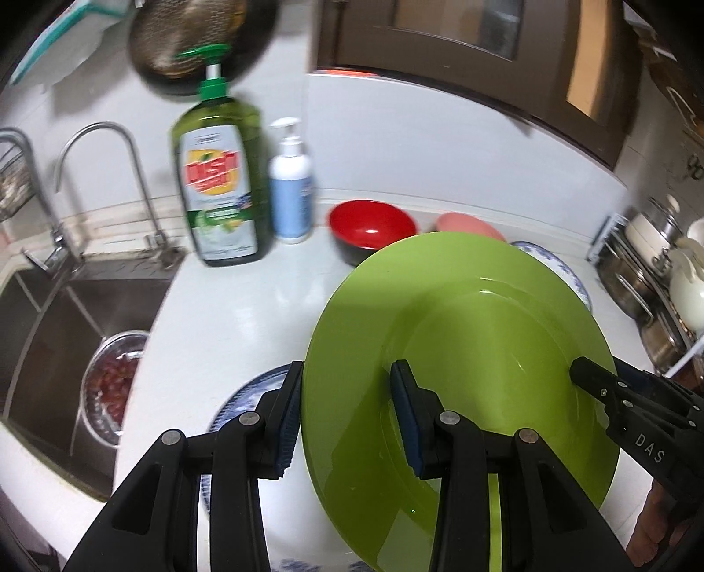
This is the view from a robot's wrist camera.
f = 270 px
### Can you tell how much farther the camera is from the point at (142, 363) than from the point at (346, 426)? Give it in centimetres. Roughly is fine.
The point at (142, 363) is 14 cm farther back.

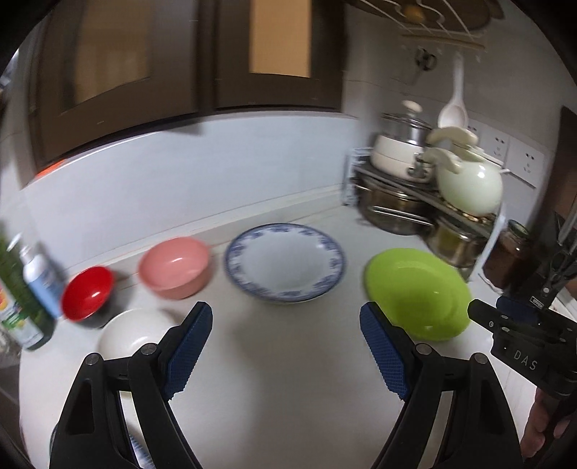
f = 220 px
### Can you tell how much farther the camera is from the point at (256, 231) than from the point at (118, 342)? Give it in centimetres. Roughly is fine.
The point at (256, 231) is 25 cm farther back.

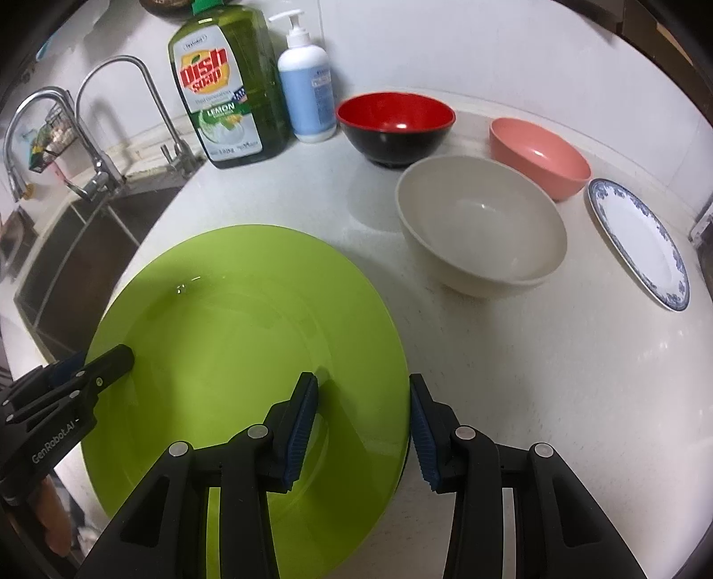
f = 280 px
### Can you tell how much farther the camera is from the point at (270, 87) than from the point at (579, 392)? Give it in centimetres. Roughly is fine.
The point at (270, 87) is 8 cm farther back.

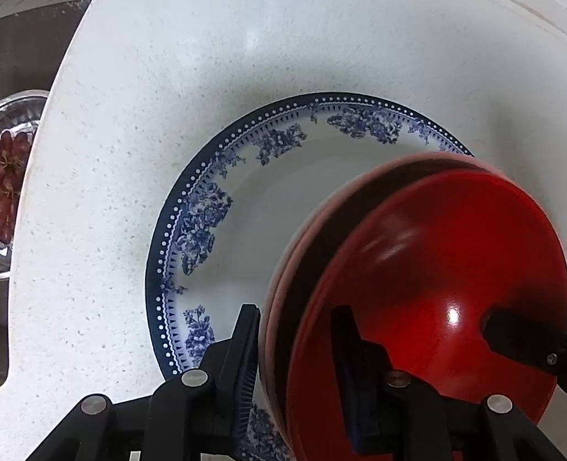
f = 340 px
### Can you tell how much farther the camera is from the point at (102, 122) than from the point at (289, 322)? Give it in centimetres. Roughly is fine.
The point at (102, 122) is 11 cm farther back.

